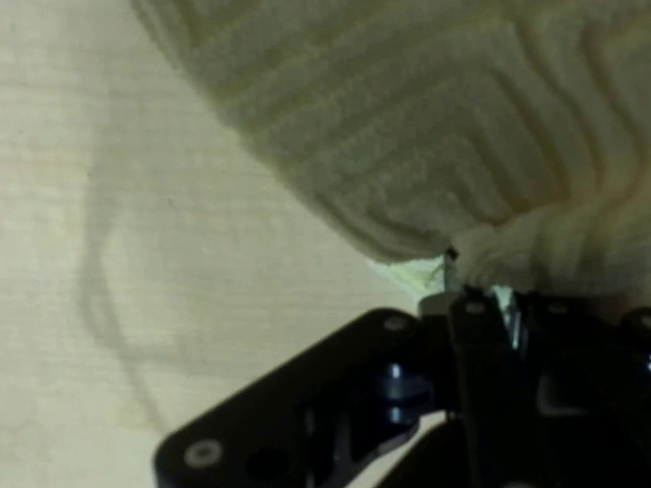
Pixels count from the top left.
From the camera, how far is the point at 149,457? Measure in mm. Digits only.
254

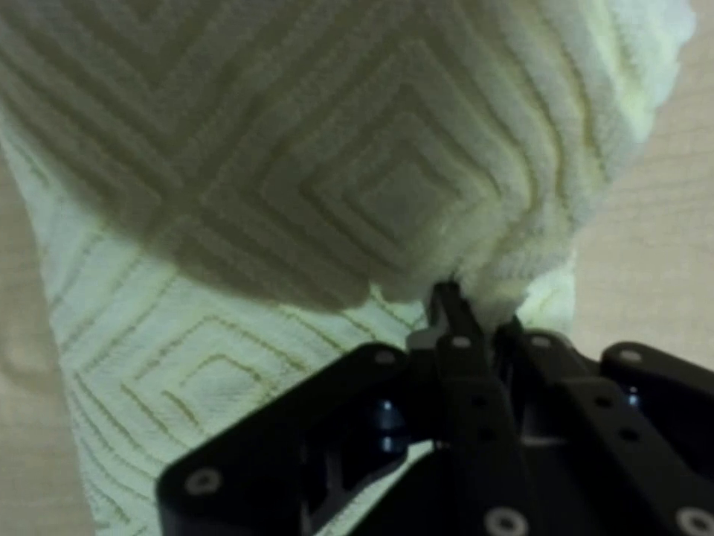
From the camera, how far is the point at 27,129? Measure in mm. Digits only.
153

